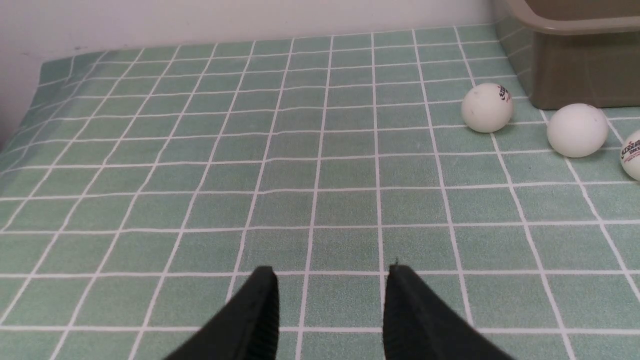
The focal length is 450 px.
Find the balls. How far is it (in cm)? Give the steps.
Location: (487, 107)
Edges: (487, 83), (487, 133)
Span in the image = 133 - 83 = 50 px
Real span ~ 4.0 cm
Distance from the camera = focal length * real span / span in the image = 450 * 4.0 / 50 = 36.0 cm
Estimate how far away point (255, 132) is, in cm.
41.6
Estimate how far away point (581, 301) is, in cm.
26.5
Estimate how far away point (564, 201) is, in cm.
32.2
